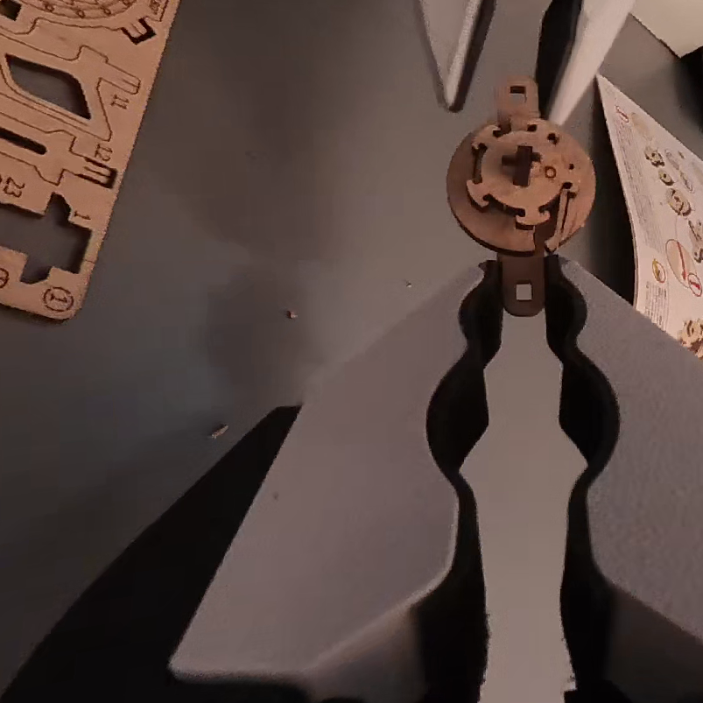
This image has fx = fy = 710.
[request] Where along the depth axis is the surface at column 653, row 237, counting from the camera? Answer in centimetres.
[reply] 26.0 cm
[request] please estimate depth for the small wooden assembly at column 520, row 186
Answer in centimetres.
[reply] 13.4 cm
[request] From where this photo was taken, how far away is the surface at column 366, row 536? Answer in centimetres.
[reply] 8.0 cm
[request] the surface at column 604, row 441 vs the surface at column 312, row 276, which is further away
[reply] the surface at column 312, row 276
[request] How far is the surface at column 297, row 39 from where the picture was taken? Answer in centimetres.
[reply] 20.3 cm
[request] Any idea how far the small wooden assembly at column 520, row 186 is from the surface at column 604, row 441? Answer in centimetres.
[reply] 6.6 cm
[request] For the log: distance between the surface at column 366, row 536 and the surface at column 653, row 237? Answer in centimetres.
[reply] 22.6 cm
